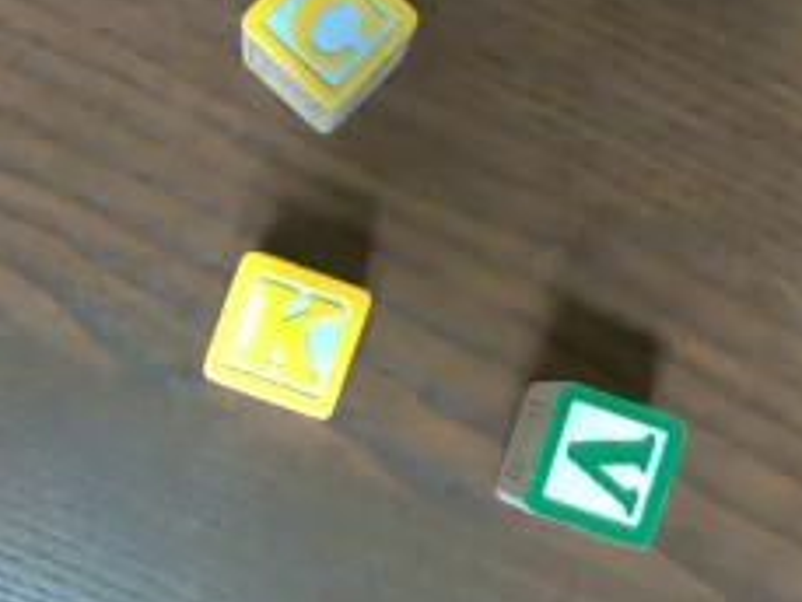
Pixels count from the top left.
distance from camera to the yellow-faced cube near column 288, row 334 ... 10 inches
